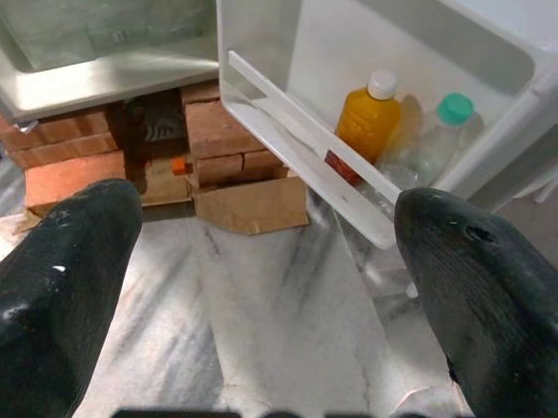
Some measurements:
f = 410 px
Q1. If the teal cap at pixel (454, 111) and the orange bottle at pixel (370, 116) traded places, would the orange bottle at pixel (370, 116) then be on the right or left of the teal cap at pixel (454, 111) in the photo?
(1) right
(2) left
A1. 1

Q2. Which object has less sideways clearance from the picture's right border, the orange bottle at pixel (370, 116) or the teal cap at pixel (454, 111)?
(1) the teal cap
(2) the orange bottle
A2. 1

